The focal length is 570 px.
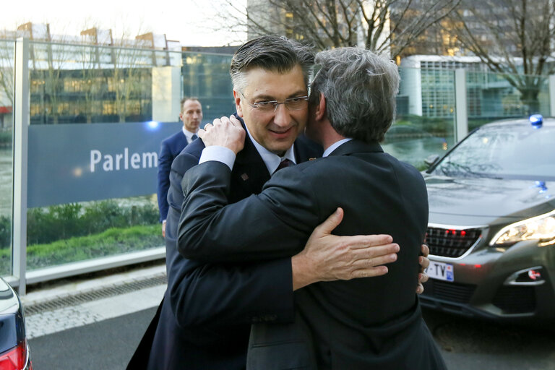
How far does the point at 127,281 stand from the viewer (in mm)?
6527

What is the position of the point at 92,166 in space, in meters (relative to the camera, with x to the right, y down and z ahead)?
(-2.12, -0.21, 6.51)

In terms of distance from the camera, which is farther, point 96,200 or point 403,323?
point 96,200

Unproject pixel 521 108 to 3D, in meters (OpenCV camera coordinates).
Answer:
(6.27, -1.96, 14.66)

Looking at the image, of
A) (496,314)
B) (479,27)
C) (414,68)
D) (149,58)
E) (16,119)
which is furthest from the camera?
(479,27)

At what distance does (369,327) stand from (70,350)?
3.66 metres

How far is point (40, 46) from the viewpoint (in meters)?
6.05

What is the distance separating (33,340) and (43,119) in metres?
2.47

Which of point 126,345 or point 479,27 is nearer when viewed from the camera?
point 126,345

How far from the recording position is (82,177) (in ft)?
21.1

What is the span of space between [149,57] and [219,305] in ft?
20.4

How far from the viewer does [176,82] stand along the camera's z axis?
294 inches

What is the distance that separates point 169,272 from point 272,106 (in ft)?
1.87

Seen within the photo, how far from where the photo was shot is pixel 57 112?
6.23 metres

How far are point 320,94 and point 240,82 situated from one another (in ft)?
0.82

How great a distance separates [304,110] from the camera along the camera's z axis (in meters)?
1.71

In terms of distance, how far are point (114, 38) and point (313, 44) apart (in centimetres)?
1852

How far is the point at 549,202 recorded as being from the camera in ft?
14.2

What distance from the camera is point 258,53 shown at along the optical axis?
1.63 metres

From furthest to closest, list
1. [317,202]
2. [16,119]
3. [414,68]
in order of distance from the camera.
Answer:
[414,68] → [16,119] → [317,202]

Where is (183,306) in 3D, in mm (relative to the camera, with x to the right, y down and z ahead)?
(-246, 320, 1498)

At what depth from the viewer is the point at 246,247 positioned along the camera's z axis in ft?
4.72
